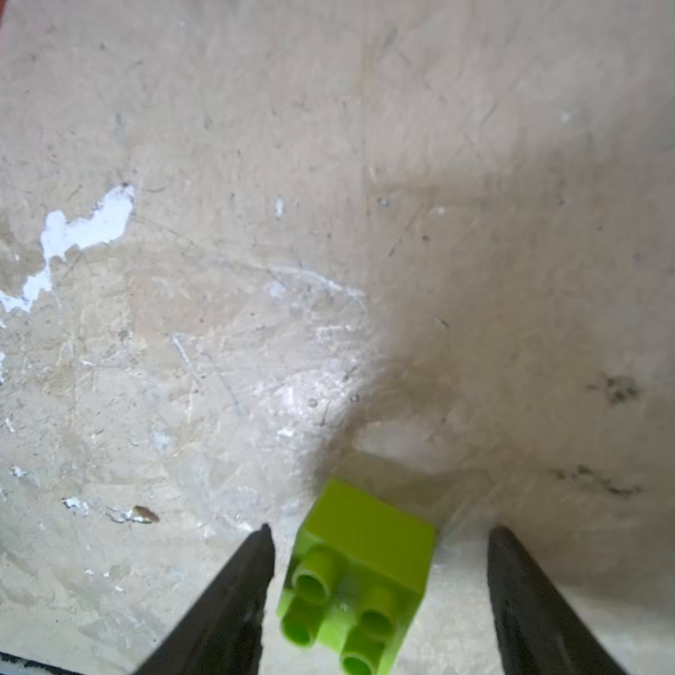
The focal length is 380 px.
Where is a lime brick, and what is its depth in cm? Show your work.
Location: (357, 578)
Edge pixels: (291, 554), (417, 610)
Apparent size = sqrt((417 - 291)**2 + (610 - 554)**2) = 138 px
Physical size ~ 3.1 cm
Distance from the camera = focal length * physical size / apparent size = 380 * 3.1 / 138 = 8.5 cm
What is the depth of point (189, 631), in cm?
6.4
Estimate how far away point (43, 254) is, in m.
0.113
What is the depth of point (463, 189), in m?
0.075
